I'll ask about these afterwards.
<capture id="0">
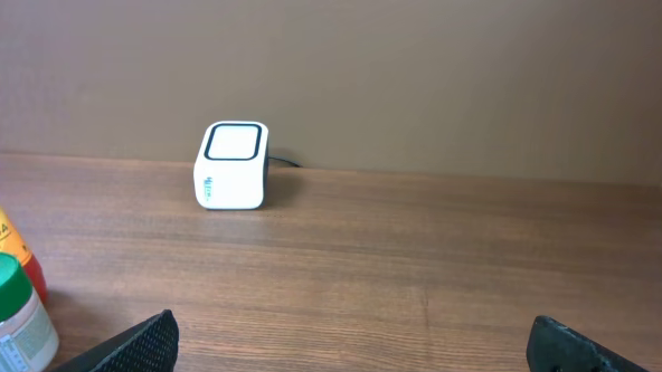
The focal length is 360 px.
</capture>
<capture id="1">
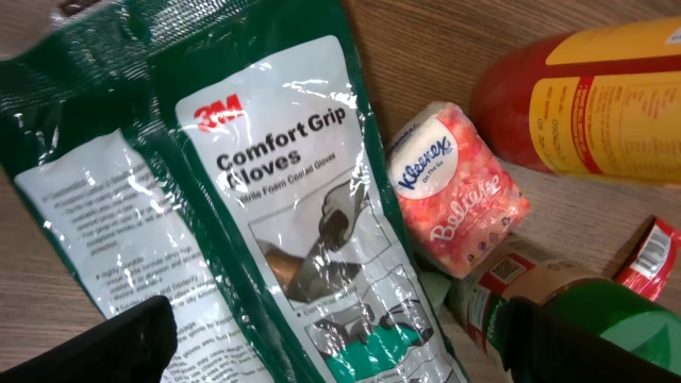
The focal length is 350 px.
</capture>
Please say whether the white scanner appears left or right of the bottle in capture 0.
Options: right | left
right
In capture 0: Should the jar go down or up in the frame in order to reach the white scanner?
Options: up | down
up
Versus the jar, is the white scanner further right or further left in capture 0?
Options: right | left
right
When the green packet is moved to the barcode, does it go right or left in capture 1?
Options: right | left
right
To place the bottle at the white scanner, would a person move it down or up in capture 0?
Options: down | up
up
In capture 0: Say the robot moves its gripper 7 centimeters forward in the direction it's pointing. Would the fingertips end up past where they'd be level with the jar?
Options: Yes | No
No
